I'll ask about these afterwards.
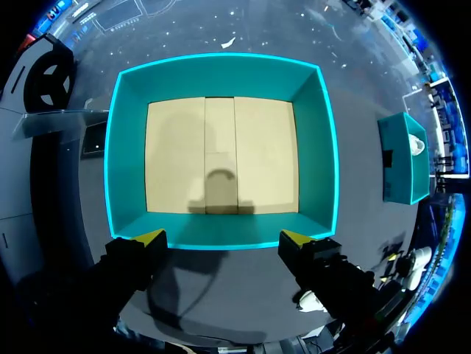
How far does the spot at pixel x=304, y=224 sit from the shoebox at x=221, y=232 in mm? 152 mm
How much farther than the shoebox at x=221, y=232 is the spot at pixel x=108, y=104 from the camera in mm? 78 mm
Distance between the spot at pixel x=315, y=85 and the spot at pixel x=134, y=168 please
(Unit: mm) 391 mm
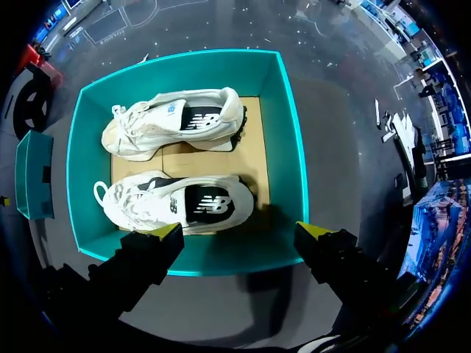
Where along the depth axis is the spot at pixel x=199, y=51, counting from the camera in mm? 177 mm
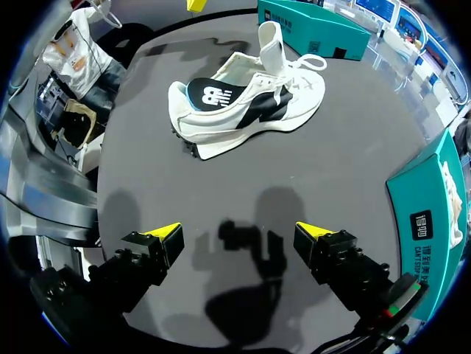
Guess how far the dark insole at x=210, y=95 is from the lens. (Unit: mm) 191 mm
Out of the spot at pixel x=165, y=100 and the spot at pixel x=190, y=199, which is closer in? The spot at pixel x=190, y=199
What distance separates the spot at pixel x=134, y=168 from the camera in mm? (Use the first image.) 281 mm
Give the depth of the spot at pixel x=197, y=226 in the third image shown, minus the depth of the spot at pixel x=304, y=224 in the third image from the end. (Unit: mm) -36 mm
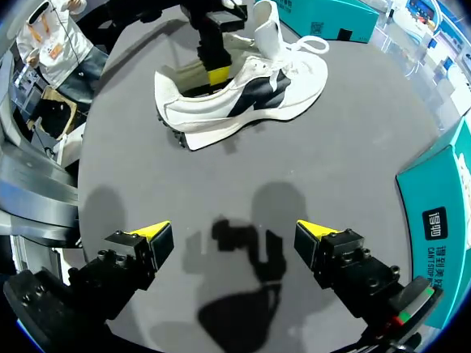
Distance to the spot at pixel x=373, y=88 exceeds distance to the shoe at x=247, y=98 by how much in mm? 75 mm
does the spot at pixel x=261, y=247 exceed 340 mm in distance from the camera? Nope
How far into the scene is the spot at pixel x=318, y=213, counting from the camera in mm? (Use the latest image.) 215 mm
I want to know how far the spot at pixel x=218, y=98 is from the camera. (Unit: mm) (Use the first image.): 326 mm
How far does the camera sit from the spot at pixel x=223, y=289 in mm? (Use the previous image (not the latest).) 182 mm
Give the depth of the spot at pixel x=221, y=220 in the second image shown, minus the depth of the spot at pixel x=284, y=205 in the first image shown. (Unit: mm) -100 mm
